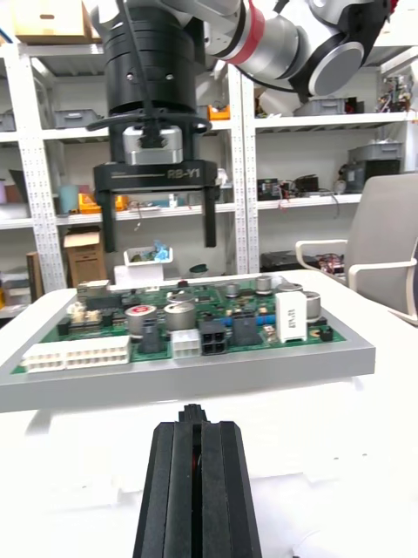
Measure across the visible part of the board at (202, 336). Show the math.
Physical span ≈ 18.2 cm
Edges: (27, 351), (346, 325)
Span in the image = √((346 - 27)² + (351 - 325)²) = 320 px
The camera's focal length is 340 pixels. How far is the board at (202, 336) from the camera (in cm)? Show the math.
Depth = focal length · physical span / span in the image = 340 · 18.2 / 320 = 19.3 cm
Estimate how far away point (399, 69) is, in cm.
247.0
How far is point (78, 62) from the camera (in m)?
2.224
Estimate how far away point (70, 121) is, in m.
2.137
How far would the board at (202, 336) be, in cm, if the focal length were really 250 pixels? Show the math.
Depth = focal length · physical span / span in the image = 250 · 18.2 / 320 = 14.2 cm
